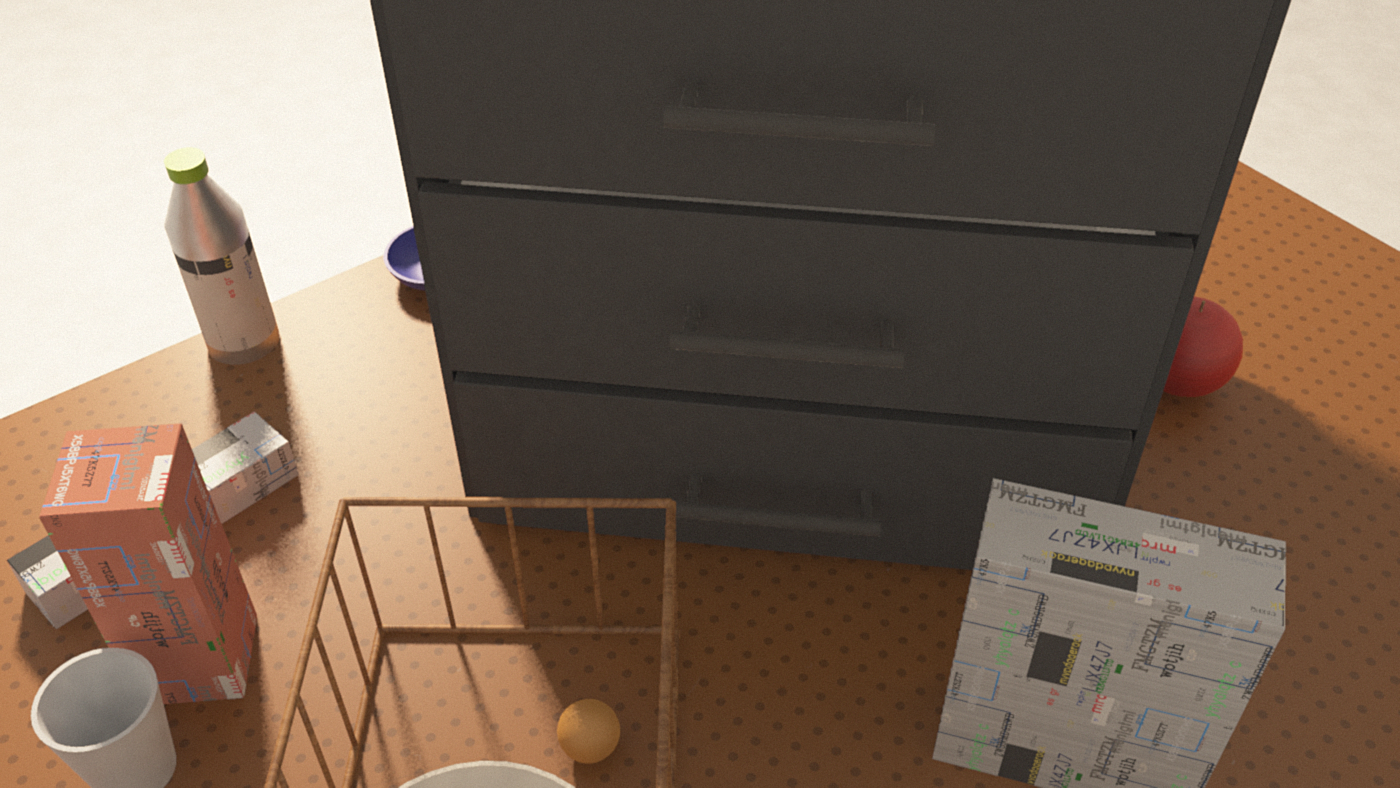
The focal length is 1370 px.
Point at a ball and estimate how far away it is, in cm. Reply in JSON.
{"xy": [588, 731], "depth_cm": 85.1}
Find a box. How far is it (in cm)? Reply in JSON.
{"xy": [152, 557], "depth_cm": 80.3}
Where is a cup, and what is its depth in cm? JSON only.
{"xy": [103, 712], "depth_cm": 86.6}
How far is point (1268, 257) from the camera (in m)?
1.233
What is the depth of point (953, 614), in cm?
95.7
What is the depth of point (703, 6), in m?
0.688
